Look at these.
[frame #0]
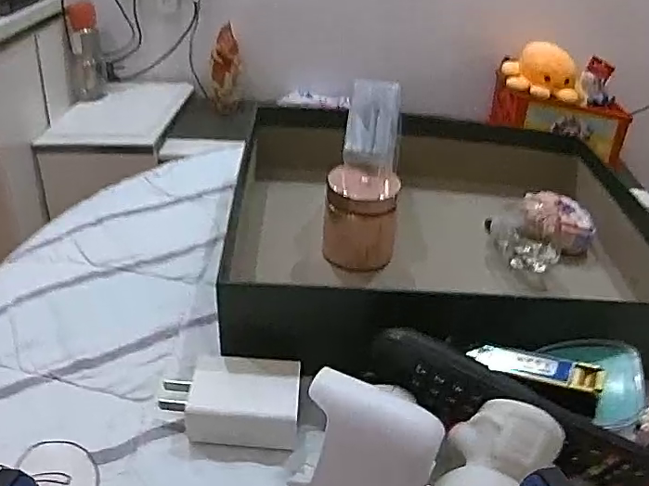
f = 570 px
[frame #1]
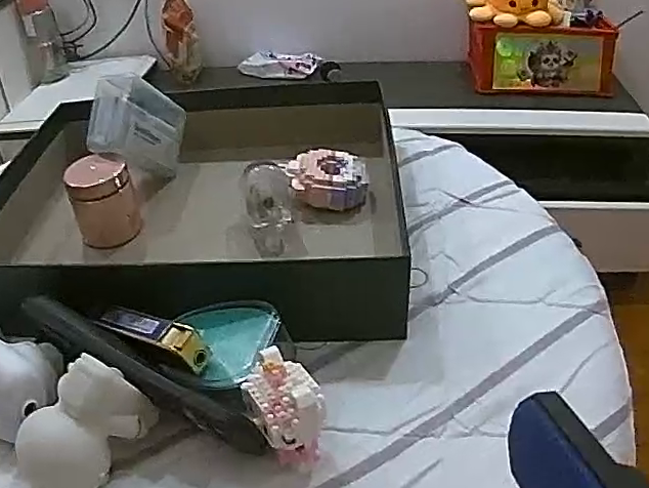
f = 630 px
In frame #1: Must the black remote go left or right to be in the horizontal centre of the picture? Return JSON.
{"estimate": "right"}
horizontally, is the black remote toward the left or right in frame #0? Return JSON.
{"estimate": "right"}
